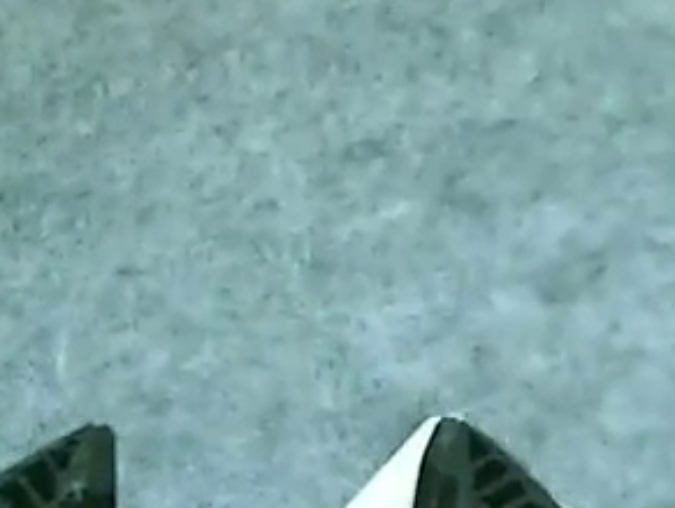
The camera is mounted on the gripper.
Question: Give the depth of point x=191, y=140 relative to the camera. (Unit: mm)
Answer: Roughly 176 mm.

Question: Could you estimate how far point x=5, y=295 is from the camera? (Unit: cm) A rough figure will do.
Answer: 18 cm.

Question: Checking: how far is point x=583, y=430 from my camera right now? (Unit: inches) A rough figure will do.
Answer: Its depth is about 6 in.

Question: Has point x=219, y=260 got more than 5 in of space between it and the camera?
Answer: Yes

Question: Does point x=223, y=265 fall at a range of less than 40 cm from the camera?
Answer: Yes

